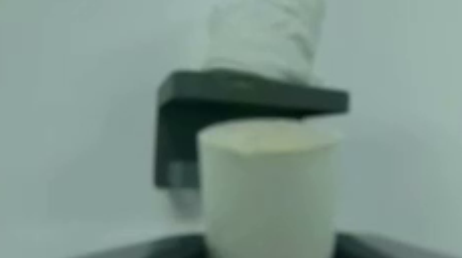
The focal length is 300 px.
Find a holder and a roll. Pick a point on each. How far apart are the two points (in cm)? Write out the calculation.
Holder: at (247, 103), depth ≈ 23.6 cm
Roll: at (269, 19), depth ≈ 25.2 cm
Gap in the image plane ≈ 7.3 cm
Depth gap = 25.2 - 23.6 = 1.6 cm
Straight-line distance = √(gap in the image plane² + depth gap²) = √(7.3² + 1.6²) = 7.5 cm
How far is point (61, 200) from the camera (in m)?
0.232
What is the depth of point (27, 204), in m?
0.217
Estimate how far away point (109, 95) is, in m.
0.268
